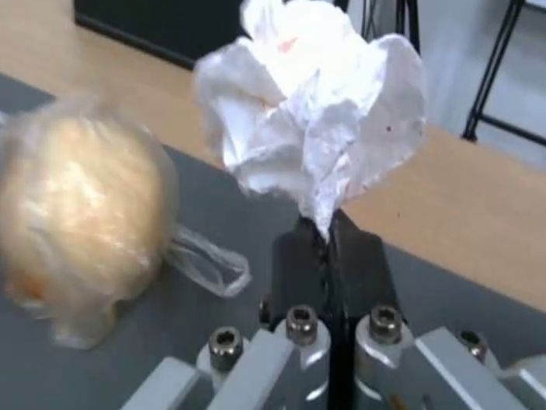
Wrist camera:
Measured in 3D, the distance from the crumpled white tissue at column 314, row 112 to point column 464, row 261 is 22.6 centimetres.
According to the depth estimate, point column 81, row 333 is 17.0 centimetres from the camera.
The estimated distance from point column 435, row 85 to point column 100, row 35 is 239.9 centimetres.
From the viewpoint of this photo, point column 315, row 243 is 12.0 centimetres away.
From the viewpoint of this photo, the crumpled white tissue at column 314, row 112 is 10.9 centimetres away.
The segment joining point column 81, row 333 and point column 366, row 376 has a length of 13.5 centimetres.
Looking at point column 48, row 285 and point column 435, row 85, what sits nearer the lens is point column 48, row 285.
